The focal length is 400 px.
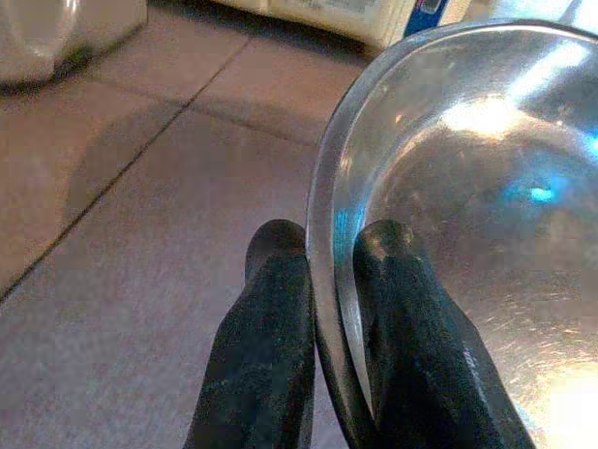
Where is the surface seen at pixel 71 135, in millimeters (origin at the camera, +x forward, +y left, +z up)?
(165, 96, 37)

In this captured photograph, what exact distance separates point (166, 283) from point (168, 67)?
13.7 centimetres

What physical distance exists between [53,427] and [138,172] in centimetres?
9.5

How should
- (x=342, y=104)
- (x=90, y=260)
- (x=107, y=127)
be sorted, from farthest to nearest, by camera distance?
(x=107, y=127), (x=90, y=260), (x=342, y=104)

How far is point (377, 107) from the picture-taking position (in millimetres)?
112

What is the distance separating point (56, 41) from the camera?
157 mm

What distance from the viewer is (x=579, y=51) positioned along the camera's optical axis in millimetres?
139

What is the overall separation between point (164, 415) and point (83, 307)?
42 mm

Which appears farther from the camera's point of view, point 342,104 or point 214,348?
point 342,104

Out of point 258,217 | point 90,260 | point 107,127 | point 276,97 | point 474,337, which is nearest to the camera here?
point 474,337

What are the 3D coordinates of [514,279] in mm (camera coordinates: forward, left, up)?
(124, -70, -18)

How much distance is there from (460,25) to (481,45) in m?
0.012

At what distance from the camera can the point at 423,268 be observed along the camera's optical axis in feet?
0.241

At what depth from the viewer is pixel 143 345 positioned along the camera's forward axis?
0.372 feet

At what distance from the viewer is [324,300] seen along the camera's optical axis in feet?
0.245

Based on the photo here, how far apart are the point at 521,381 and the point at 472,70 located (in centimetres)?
10.3

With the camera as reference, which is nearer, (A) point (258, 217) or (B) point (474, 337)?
(B) point (474, 337)

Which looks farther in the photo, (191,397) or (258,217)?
(258,217)

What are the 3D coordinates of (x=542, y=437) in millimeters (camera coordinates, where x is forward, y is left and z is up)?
(99, -63, -55)

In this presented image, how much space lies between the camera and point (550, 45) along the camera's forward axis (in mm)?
137

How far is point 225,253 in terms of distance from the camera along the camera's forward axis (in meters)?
0.140

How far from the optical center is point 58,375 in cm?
10.4
